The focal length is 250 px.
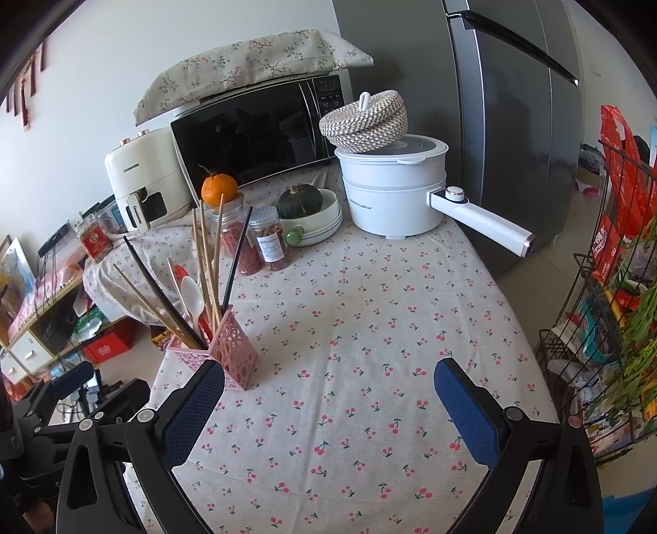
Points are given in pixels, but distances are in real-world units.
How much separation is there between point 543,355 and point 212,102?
0.904 m

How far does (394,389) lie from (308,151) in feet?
1.983

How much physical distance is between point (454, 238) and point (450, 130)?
11.06 inches

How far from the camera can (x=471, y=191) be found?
0.513 m

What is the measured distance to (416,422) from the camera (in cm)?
24.6

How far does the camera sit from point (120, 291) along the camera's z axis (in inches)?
23.14

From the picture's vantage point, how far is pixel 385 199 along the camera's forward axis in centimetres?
43.9

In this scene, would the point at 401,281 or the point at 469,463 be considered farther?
the point at 401,281

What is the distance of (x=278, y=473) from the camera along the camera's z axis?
0.740ft

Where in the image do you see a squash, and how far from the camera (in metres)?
[304, 203], 0.503 metres

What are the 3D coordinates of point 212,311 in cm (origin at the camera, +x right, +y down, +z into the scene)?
(-14.8, 2.9, 29.5)

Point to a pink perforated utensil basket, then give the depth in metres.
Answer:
[230, 353], 0.292 metres

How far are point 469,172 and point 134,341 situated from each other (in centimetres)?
134.5

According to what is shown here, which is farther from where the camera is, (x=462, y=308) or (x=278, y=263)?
(x=278, y=263)

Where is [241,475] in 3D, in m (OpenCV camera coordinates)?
(-0.105, 0.219, 0.225)

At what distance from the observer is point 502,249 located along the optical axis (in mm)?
686

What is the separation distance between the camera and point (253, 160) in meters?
0.569

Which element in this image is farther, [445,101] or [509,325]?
[445,101]

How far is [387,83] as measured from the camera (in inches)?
22.44
